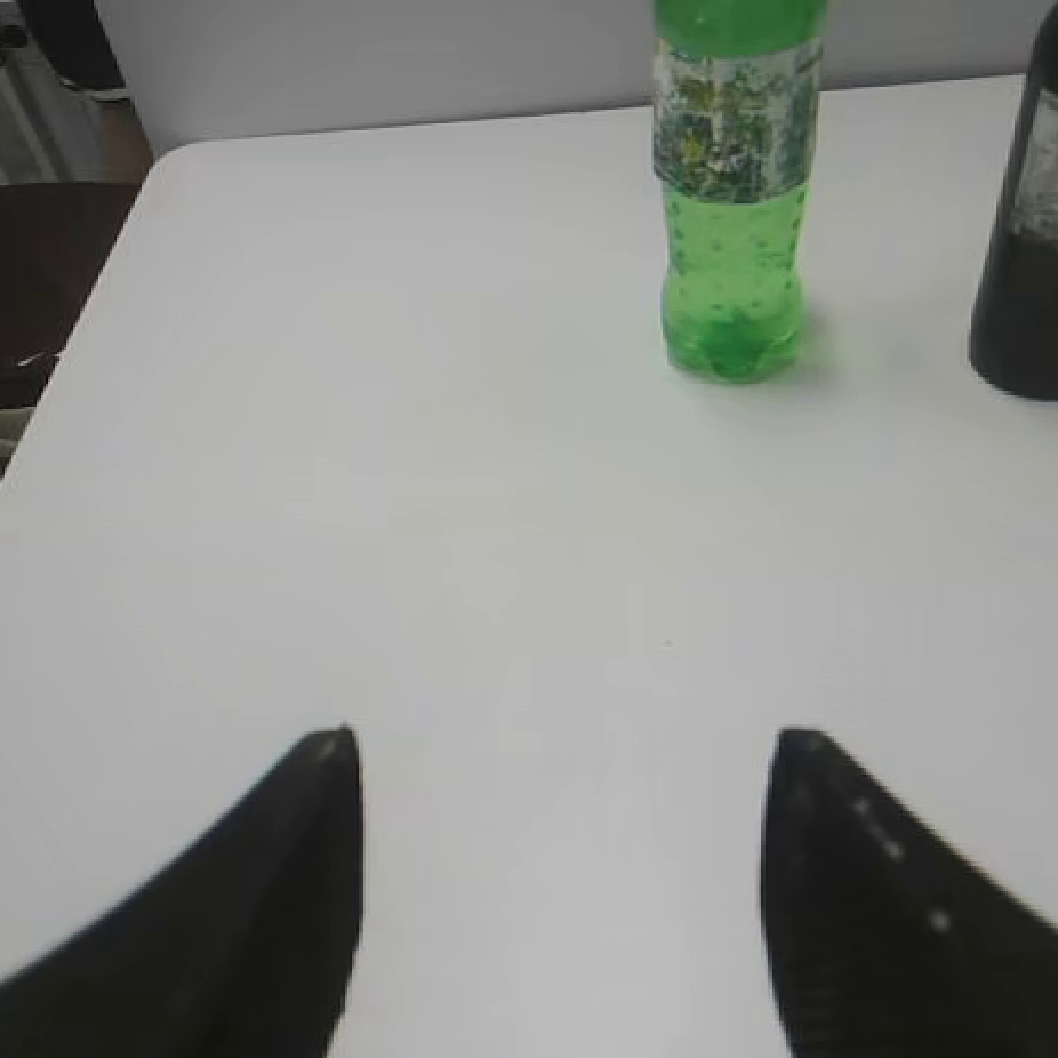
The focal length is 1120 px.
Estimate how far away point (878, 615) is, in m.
0.370
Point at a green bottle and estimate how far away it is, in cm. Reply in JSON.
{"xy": [739, 62], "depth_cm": 35.3}
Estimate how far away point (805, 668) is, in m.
0.359
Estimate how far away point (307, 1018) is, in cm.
9.7
